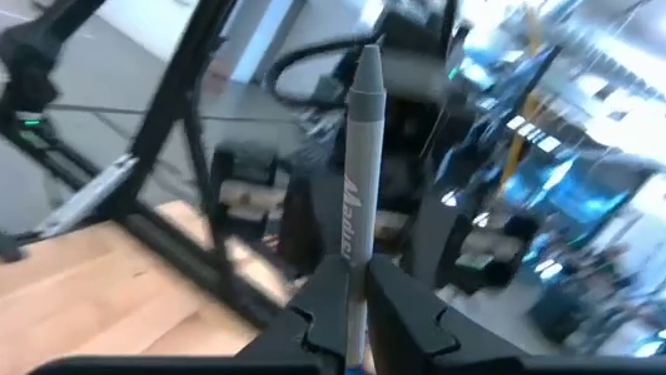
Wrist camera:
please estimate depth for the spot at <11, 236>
0.46 m
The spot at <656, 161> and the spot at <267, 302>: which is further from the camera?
The spot at <656, 161>
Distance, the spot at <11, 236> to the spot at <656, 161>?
5.30 m
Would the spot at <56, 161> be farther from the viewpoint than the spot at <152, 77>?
No
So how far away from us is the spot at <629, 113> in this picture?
4.22 m
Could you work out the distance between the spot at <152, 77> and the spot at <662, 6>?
5.10 m
